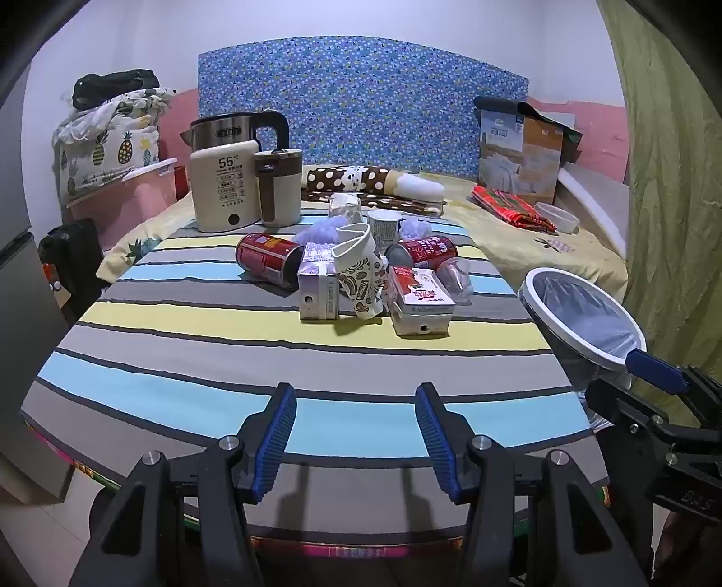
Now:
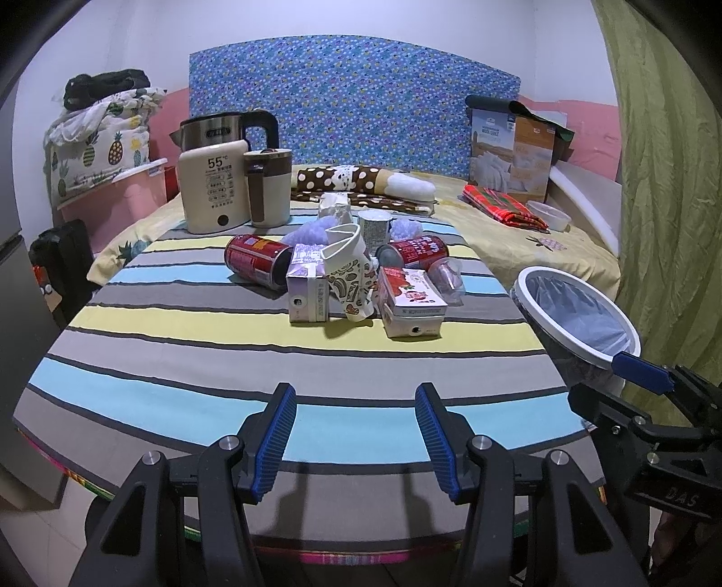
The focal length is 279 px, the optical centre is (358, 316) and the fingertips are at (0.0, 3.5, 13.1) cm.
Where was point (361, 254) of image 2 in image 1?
[370, 253]
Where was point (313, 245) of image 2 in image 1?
[324, 244]
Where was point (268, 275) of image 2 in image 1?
[279, 273]
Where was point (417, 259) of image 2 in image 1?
[426, 259]
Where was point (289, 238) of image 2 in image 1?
[300, 237]
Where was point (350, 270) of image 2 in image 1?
[361, 269]
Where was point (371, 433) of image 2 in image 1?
[376, 428]
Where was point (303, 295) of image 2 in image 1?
[314, 293]
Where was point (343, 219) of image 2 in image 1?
[353, 218]
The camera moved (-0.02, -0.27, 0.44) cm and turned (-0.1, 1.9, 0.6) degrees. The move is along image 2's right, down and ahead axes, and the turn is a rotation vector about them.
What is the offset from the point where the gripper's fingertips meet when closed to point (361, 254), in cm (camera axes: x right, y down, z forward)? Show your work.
Match in image 1: (370, 253)
Lens distortion: small
Without the rotation = (370, 253) rotated by (0.1, -1.9, -0.6) degrees = (360, 252)
Shift in y = 252 - 254 = -2 px, too small to triangulate
Depth ~ 22.9 cm
Right of the camera = (x - centre x) * depth / focal length = (361 - 358) * 22.9 / 279 = 0.2 cm
Down from the camera = (y - centre y) * depth / focal length = (254 - 316) * 22.9 / 279 = -5.1 cm
Offset = (right, down, depth) - fingertips = (0.2, -5.1, 22.9) - (0.0, 3.5, 13.1) = (0.2, -8.6, 9.8) cm
Would closing now pinch that exact spot? no
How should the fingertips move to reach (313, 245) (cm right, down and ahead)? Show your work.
Match in image 1: (324, 244)
Lens distortion: small
Without the rotation = (324, 244) rotated by (0.1, -1.9, -0.6) degrees = (314, 244)
Shift in x = 314 - 313 = 1 px, too small to triangulate
Depth ~ 28.0 cm
Right of the camera ~ -4.7 cm
Down from the camera ~ -7.3 cm
Offset = (right, down, depth) - fingertips = (-4.7, -7.3, 28.0) - (0.0, 3.5, 13.1) = (-4.7, -10.8, 14.9) cm
Would closing now pinch that exact spot? no
